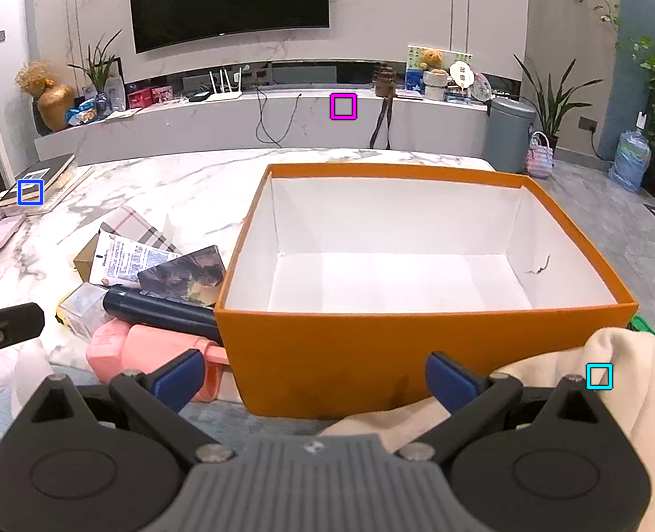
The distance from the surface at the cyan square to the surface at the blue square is 34.6 in.
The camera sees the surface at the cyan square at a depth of 4.6 in.
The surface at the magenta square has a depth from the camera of 66.6 in.
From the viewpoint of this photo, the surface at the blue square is 20.3 in away.
